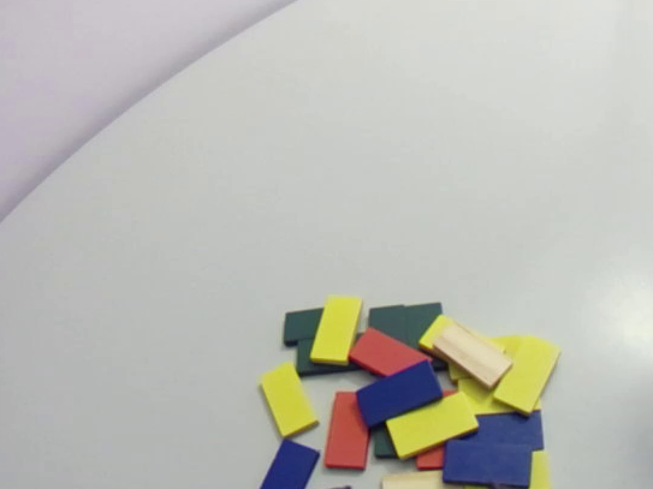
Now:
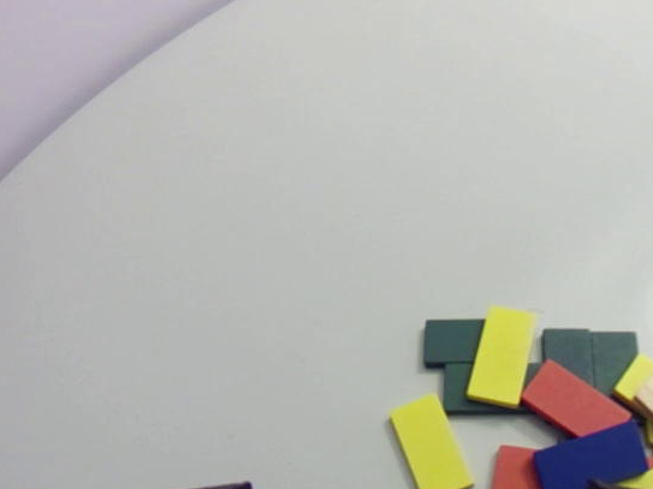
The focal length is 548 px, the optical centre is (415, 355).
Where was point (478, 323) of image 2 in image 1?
[319, 310]
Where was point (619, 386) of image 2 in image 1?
[422, 339]
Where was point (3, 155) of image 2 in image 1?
out of view
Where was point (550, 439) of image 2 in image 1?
[369, 382]
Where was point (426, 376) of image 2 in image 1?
[286, 352]
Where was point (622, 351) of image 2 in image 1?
[429, 316]
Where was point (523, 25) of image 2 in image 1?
[379, 84]
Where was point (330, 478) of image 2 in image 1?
[220, 430]
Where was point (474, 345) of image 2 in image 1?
[316, 325]
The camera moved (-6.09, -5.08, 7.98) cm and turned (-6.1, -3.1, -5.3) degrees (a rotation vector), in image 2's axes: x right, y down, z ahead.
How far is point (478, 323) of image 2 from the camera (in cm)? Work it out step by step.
Same point in image 1: (319, 310)
Lens distortion: small
Without the rotation = (319, 310) rotated by (6.1, 3.1, 5.3) degrees = (355, 244)
Shift in x = 355 - 478 = -123 px
Pixels from centre = 355 - 415 = -60 px
Depth = (focal length * move right - pixels from centre * move ahead) / shift = (548 * (-6.09) - (-60) * 7.98) / (-123) = (-3337.32 - (-478.8)) / (-123) = -2858.52 / (-123) = 23.2 cm
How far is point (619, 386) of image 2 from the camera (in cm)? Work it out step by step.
Same point in image 1: (422, 339)
Lens distortion: too large to triangulate
Estimated depth: about 21.1 cm
